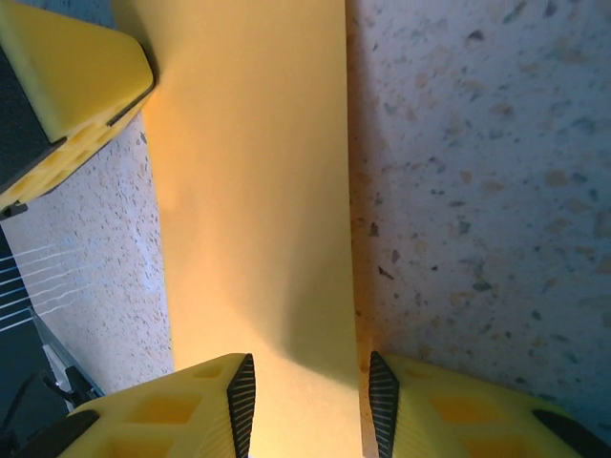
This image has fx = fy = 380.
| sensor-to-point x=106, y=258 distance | 226mm |
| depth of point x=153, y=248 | 171mm |
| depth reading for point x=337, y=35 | 73mm |
